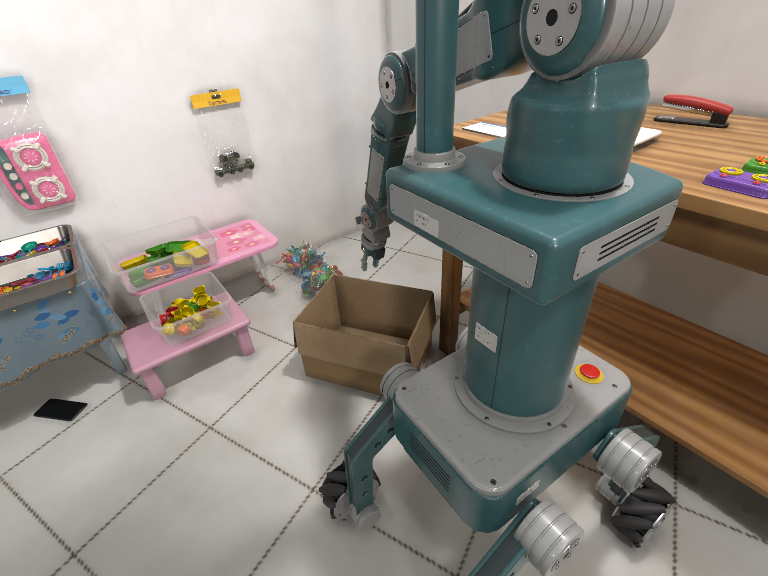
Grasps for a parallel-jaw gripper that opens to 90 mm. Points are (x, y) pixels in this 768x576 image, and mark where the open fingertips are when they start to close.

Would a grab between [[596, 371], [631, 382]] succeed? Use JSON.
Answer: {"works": false, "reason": "finger_hits_object"}

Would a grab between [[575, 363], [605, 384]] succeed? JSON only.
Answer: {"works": true}

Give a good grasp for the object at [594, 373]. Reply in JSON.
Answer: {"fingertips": [[572, 368], [606, 380]]}

